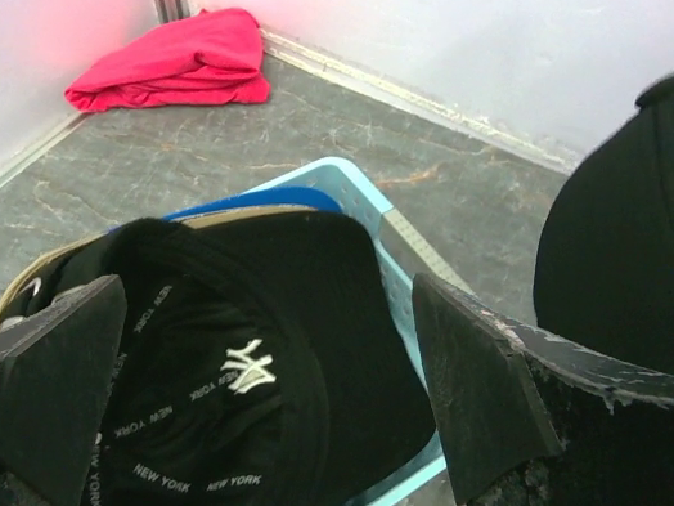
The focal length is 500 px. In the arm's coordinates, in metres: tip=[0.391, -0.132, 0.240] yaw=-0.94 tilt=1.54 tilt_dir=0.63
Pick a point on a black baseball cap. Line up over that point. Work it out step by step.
Black baseball cap: pixel (268, 399)
Going straight down, the gripper lands at: (266, 446)
Error right in the image ≈ 0.001 m
Error up in the image ≈ 0.029 m
Image right, in the arm's axes = (cos(yaw), sin(yaw)) = (cos(-0.94), sin(-0.94)) = (0.590, -0.808)
Image up, in the arm's axes = (-sin(yaw), cos(yaw)) = (0.808, 0.590)
Move = error right * image right + error up * image up = 0.001 * (0.590, -0.808) + 0.029 * (0.808, 0.590) = (0.024, 0.016) m
Goal = tip + move = (0.391, -0.132) + (0.024, 0.016) = (0.415, -0.116) m
Distance to move = sqrt(0.024^2 + 0.016^2) = 0.029 m
Lined up to begin with (within 0.02 m)? 0.029 >= 0.02, so no
